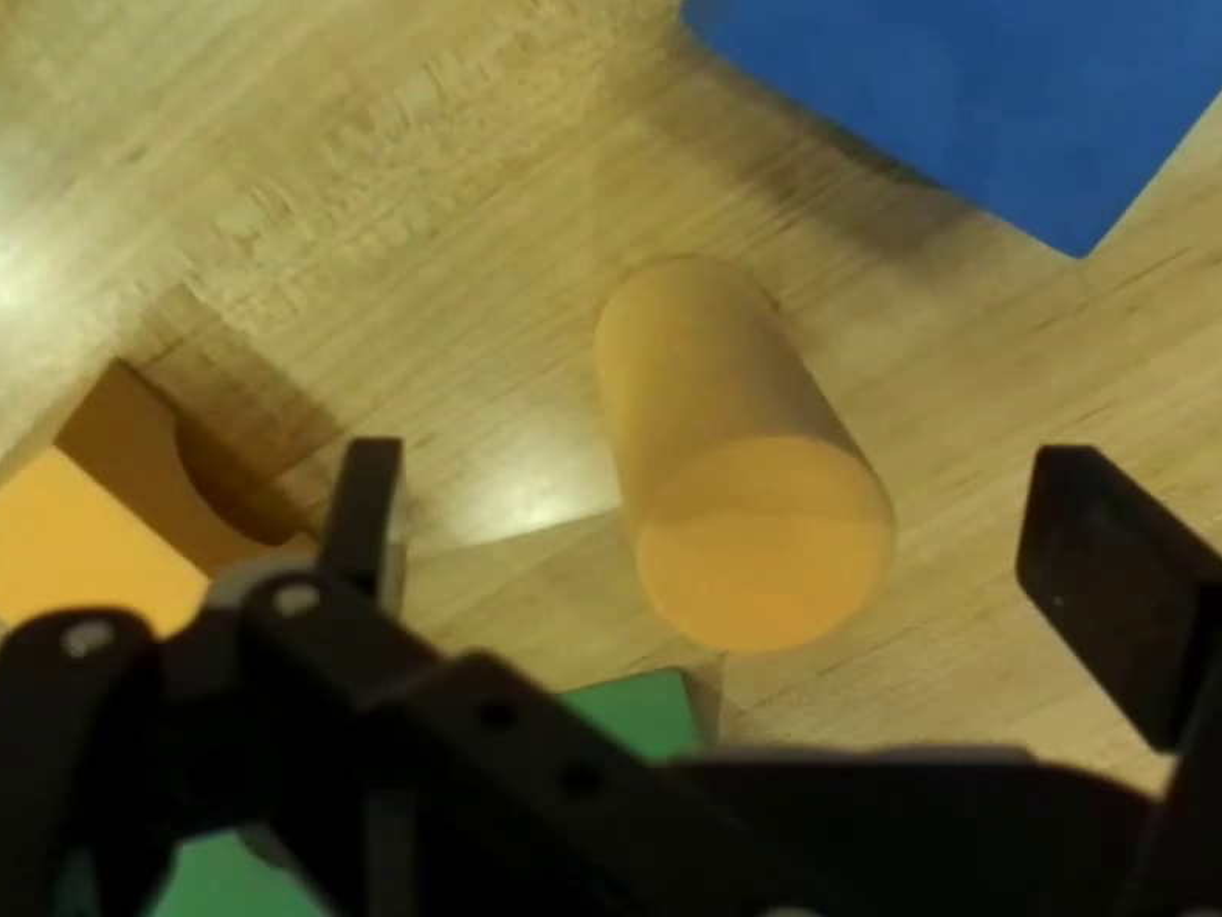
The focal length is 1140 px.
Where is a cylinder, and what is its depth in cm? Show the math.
Position in the image: (757, 508)
Endpoints: (625, 518), (823, 396)
Apparent size = √((823 - 625)² + (518 - 396)²) = 233 px
Physical size ≈ 3.6 cm
Distance = focal length × physical size / apparent size = 1140 × 3.6 / 233 = 17.6 cm
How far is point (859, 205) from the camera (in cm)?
22.3
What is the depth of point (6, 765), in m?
0.09
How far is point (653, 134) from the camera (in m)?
0.22
